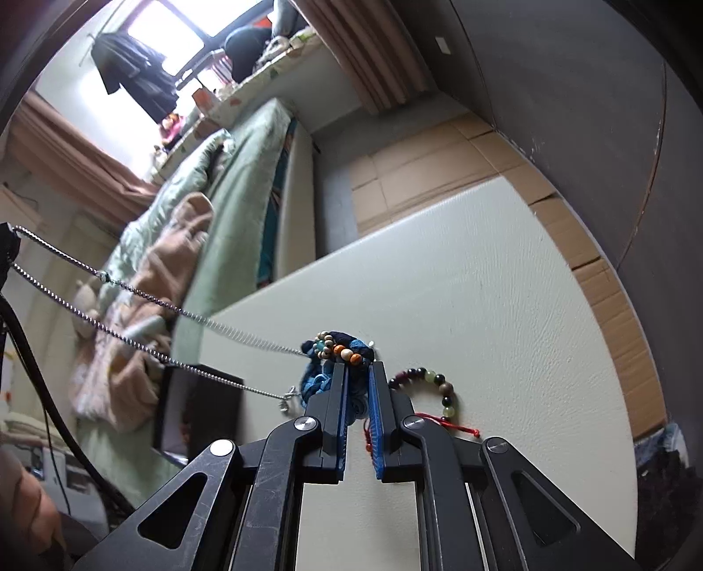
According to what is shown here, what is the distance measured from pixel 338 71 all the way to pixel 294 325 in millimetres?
1559

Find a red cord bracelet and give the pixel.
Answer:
[443,423]

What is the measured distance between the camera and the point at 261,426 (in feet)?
0.78

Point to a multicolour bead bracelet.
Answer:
[341,349]

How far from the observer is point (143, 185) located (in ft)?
4.58

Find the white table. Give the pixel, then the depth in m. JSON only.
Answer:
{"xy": [505, 330], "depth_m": 0.166}

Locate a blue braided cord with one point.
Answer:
[321, 380]

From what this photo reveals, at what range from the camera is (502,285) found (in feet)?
0.59

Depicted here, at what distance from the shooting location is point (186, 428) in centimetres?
26.9

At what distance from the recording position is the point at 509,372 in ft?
0.50

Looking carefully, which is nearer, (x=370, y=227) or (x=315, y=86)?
(x=370, y=227)

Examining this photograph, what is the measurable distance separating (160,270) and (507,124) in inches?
45.22

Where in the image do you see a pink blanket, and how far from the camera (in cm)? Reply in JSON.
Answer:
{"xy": [163, 264], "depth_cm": 46.6}

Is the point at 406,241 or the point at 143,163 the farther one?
the point at 143,163

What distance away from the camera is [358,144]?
4.155ft

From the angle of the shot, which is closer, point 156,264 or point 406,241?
point 406,241

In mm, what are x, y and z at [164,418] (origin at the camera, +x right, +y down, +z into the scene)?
(-240, 145, 254)

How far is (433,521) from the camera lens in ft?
0.14

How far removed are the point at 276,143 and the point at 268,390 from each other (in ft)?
3.17

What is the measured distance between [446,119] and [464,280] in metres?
1.24

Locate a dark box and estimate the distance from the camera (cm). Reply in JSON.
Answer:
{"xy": [198, 417], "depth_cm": 21.4}

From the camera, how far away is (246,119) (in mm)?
1149

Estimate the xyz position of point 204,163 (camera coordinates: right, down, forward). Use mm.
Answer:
(-509, -470, 721)
